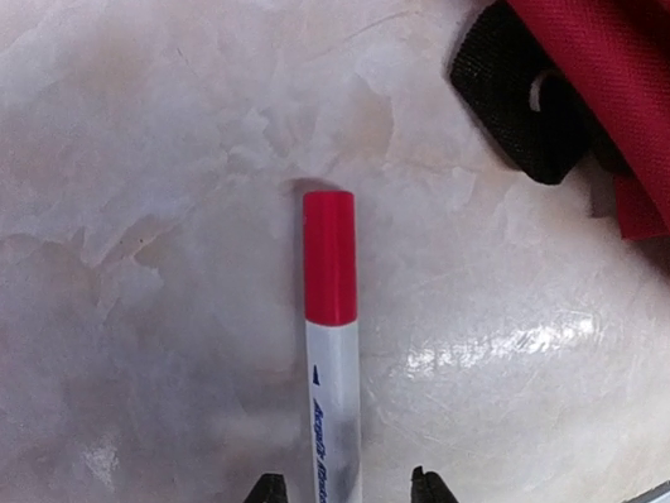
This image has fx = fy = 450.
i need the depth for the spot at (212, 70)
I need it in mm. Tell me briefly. It's roughly 104 mm from the lens.
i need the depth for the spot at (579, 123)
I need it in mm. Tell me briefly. It's roughly 109 mm from the lens.
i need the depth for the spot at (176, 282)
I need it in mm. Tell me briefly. It's roughly 106 mm from the lens.
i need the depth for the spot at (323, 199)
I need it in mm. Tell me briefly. It's roughly 101 mm from the lens.
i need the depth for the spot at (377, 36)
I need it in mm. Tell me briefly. It's roughly 108 mm from the lens.
